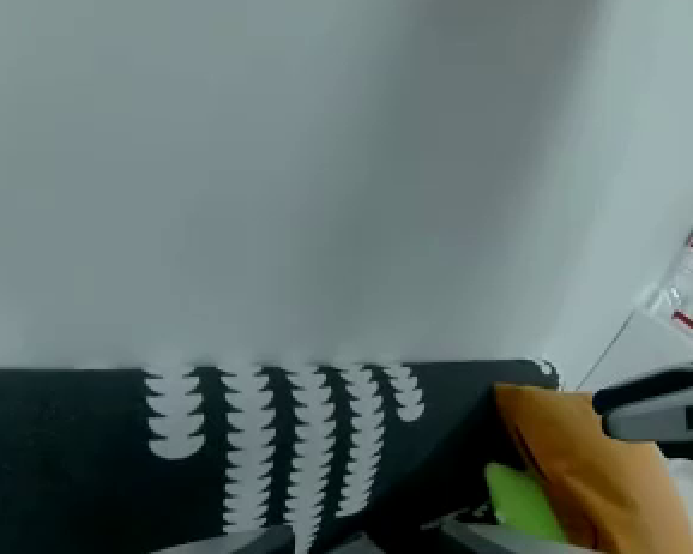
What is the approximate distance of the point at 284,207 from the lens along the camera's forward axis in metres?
0.29

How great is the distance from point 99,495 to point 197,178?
0.27 meters

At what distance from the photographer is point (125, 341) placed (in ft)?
0.91

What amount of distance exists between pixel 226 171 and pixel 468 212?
251 mm

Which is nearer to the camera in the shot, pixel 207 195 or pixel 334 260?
pixel 207 195

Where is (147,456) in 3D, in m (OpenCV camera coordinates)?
(-0.169, 0.144, 0.258)

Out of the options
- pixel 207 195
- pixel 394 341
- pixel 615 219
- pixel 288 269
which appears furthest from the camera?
pixel 615 219

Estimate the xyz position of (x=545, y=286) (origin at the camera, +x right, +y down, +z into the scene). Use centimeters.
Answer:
(32.0, 0.7, 54.2)

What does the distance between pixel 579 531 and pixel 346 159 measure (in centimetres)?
52.1

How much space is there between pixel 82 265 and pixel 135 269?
39 mm

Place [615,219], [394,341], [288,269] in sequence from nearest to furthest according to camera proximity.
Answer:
[288,269] → [394,341] → [615,219]

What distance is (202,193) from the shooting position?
0.844 feet

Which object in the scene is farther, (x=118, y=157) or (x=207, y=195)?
(x=207, y=195)

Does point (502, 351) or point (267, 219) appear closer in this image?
point (267, 219)

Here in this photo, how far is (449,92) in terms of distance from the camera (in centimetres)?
30.6

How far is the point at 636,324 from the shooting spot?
33.46 inches

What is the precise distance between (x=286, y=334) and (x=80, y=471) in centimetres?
22.1

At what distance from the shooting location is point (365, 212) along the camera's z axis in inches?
12.94

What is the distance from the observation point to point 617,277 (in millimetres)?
678

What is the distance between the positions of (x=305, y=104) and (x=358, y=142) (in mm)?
54

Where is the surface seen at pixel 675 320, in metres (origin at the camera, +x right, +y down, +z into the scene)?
(0.920, 0.083, 0.798)

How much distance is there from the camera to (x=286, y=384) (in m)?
0.34

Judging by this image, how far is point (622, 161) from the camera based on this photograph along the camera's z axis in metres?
0.48
